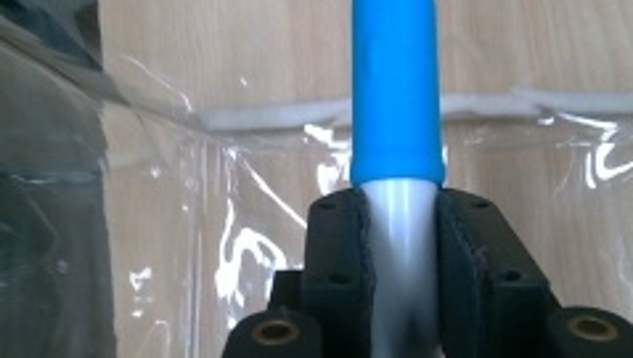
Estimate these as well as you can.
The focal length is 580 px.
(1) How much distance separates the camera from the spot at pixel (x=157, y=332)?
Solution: 23.1 centimetres
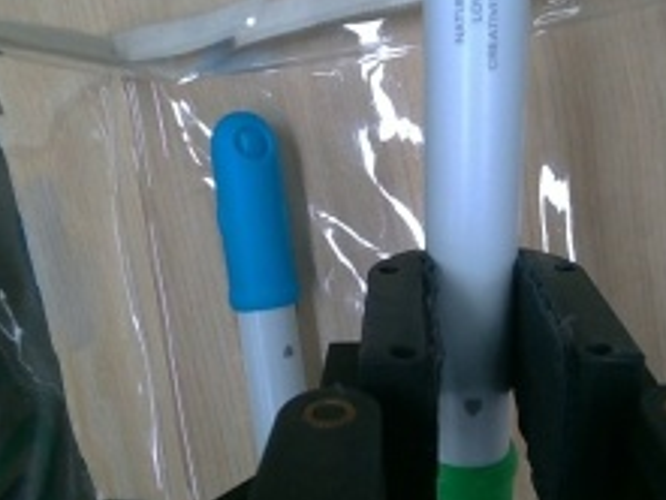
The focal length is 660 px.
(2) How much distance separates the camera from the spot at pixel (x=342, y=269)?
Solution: 16.9 centimetres
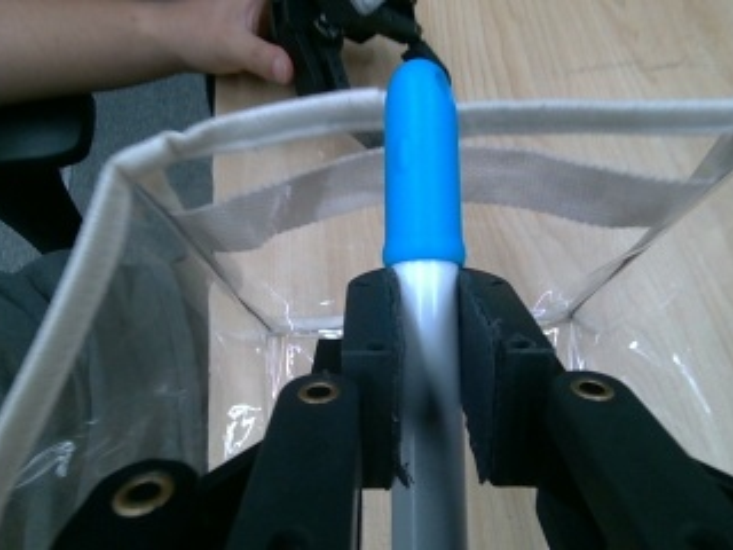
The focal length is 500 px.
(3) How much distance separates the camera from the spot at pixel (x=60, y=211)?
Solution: 47.8 centimetres
